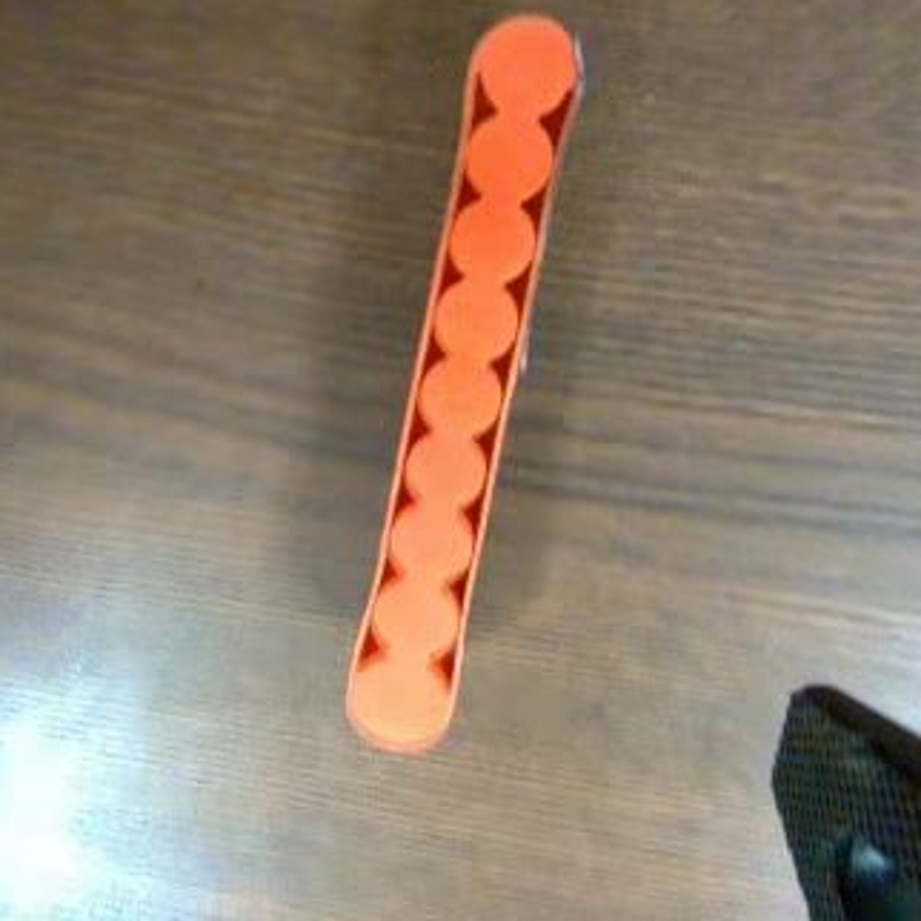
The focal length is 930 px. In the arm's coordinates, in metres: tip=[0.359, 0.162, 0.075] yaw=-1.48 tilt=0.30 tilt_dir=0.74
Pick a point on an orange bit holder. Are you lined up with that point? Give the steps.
Orange bit holder: pixel (524, 64)
Spot straight below the gripper: (445, 536)
Offset right in the image ~ 0.010 m
Offset up in the image ~ 0.074 m
Image right, in the arm's axes = (cos(yaw), sin(yaw)) = (cos(-1.48), sin(-1.48)) = (0.091, -0.996)
Image up, in the arm's axes = (-sin(yaw), cos(yaw)) = (0.996, 0.091)
Move = offset right * image right + offset up * image up = 0.010 * (0.091, -0.996) + 0.074 * (0.996, 0.091) = (0.075, -0.003) m
Goal = tip + move = (0.359, 0.162) + (0.075, -0.003) = (0.434, 0.159) m
Distance to move = sqrt(0.075**2 + (-0.003)**2) = 0.075 m
Lined up (within 0.02 m)? 0.075 >= 0.02, so no
